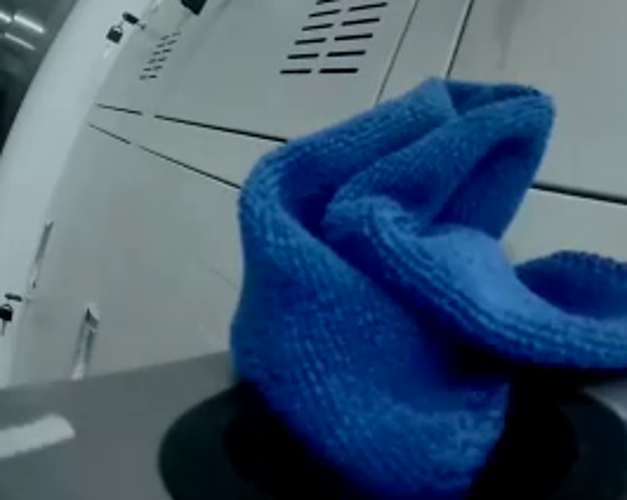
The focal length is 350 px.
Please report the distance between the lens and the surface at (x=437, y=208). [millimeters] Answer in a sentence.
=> Along the camera's viewing axis, the surface at (x=437, y=208) is 74 millimeters out.
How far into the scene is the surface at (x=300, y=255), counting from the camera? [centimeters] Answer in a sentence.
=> In this image, the depth of the surface at (x=300, y=255) is roughly 6.9 centimeters.
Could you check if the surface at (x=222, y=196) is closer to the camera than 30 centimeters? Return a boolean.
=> True
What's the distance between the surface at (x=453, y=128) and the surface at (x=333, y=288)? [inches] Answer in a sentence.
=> The distance of the surface at (x=453, y=128) from the surface at (x=333, y=288) is about 1.7 inches.
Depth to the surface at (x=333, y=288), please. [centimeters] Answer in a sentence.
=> The surface at (x=333, y=288) appears at a camera distance of 6.7 centimeters.
